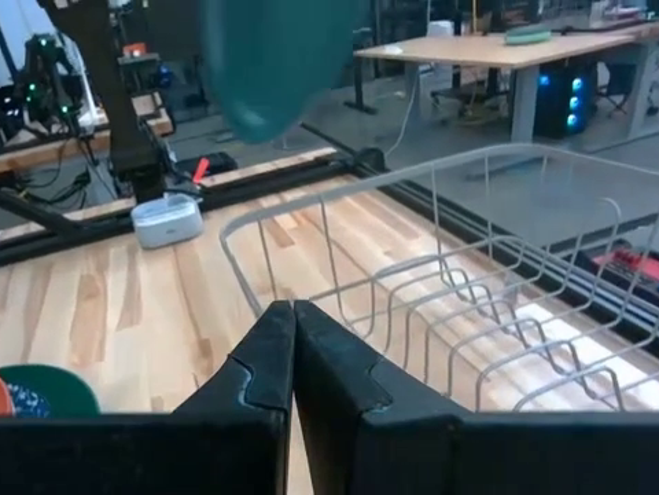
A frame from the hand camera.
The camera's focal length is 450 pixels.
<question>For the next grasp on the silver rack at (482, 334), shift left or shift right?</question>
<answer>right</answer>
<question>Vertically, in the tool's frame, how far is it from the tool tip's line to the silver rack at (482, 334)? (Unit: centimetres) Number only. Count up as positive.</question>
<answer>-16.6</answer>
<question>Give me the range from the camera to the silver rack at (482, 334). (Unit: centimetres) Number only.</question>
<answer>40.9</answer>
